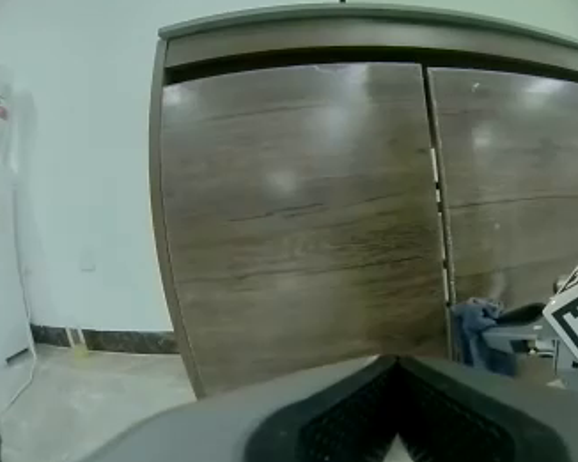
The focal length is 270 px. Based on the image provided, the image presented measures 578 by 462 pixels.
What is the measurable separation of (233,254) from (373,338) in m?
0.21

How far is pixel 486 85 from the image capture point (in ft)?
0.91

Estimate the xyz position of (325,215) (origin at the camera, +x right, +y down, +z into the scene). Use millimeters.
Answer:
(43, -20, 328)

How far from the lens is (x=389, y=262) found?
317 millimetres

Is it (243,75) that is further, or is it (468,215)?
(243,75)

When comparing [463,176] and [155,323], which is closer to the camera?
[463,176]

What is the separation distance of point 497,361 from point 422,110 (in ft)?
1.16

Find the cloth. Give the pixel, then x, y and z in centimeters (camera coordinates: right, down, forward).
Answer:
(479, 331), at (23.4, 13.6, 26.8)

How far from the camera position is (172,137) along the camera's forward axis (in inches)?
13.99

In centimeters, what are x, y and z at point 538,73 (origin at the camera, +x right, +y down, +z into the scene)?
(36.8, -26.4, 25.9)

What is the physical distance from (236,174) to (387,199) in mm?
190

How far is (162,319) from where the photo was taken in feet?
3.30

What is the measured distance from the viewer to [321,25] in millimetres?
315

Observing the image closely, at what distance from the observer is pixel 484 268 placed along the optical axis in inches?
11.41

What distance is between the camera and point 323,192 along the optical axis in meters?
0.33

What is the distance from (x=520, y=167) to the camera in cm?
27.2

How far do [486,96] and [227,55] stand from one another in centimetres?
36.3

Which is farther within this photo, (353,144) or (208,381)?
(208,381)
